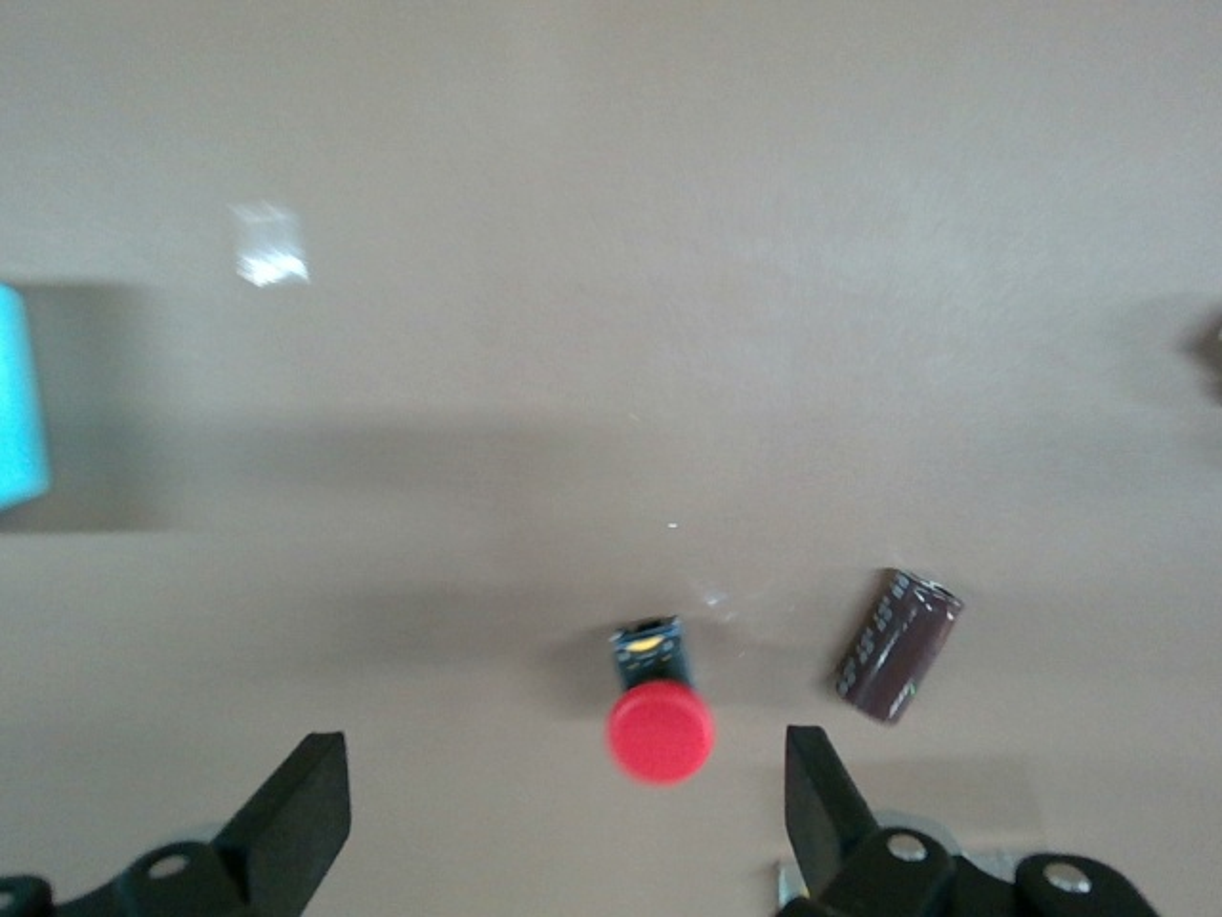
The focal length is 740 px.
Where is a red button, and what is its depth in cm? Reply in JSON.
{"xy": [659, 726], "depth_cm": 26.6}
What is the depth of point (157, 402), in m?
0.326
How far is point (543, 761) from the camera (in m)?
0.347
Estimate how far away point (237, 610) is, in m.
0.339
